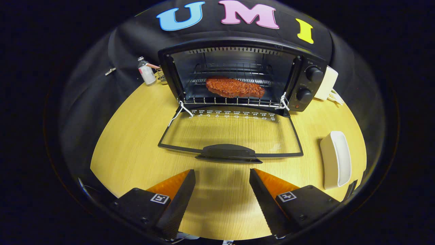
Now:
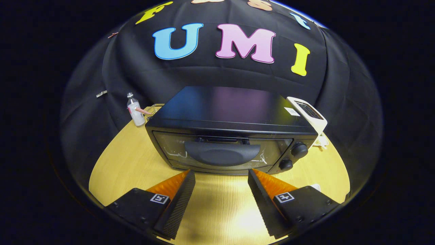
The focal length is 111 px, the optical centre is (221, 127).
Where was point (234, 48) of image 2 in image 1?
[238, 16]
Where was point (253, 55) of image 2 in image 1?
[257, 22]
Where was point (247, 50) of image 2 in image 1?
[251, 18]
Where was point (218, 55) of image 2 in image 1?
[223, 22]
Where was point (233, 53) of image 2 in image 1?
[238, 20]
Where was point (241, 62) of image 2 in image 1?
[247, 27]
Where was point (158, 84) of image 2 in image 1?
hidden
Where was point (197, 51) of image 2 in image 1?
[203, 20]
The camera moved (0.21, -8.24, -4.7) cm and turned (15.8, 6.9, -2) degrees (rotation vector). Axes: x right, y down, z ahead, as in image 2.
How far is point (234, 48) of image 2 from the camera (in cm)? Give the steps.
In image 1: (238, 16)
Lens distortion: too large to triangulate
Depth by eye ≈ 52.5 cm
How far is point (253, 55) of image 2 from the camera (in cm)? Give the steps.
In image 1: (257, 22)
Lens distortion: too large to triangulate
Depth by eye ≈ 55.2 cm
